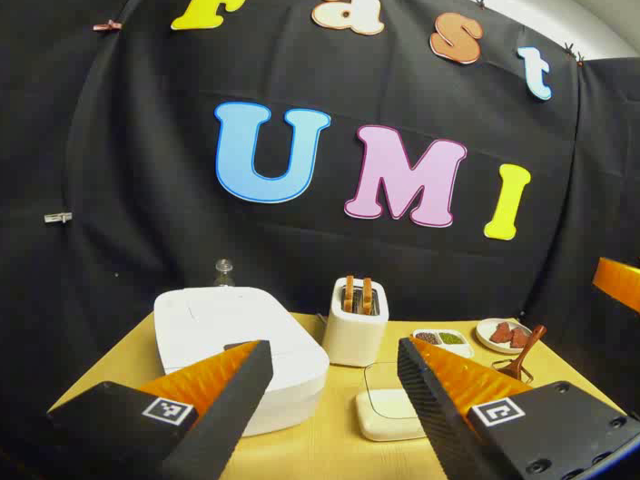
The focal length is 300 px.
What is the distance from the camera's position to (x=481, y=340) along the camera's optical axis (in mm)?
683

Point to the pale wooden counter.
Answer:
(329, 468)

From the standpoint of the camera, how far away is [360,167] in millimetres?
780

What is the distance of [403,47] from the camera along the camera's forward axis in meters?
0.670

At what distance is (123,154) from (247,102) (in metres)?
0.424

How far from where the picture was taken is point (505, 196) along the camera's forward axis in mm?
765

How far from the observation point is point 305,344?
413 millimetres

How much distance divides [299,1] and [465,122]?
2.280 ft

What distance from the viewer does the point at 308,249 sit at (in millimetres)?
829

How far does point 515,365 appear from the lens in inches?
19.01

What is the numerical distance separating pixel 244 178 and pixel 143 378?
2.069 feet

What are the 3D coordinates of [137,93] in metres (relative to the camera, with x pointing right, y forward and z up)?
(-0.562, 0.641, 0.482)

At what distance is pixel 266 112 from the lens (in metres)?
0.735

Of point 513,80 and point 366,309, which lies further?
point 513,80

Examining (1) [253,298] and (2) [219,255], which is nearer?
(1) [253,298]

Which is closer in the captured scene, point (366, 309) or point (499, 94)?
point (366, 309)

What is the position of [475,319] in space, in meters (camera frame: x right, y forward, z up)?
(0.526, 0.867, -0.325)

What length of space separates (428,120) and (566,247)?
638mm
